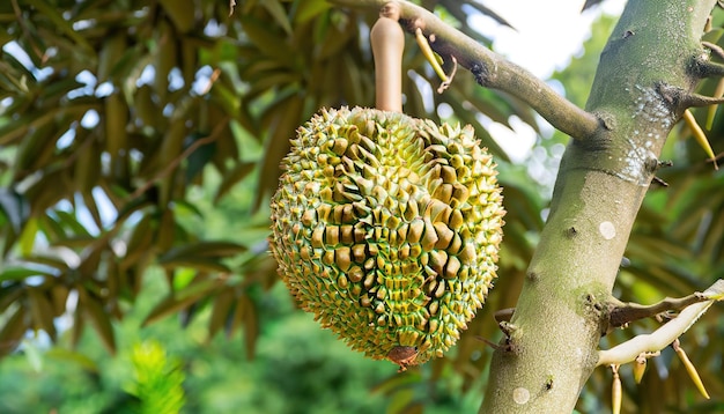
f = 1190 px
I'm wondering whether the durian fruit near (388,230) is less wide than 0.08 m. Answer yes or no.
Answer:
No.
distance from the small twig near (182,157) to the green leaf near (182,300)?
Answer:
About 0.23 m.
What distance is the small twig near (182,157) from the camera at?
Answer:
About 1.46 m.
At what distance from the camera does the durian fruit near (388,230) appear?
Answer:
About 0.95 m.
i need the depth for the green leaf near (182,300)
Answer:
About 1.59 m.
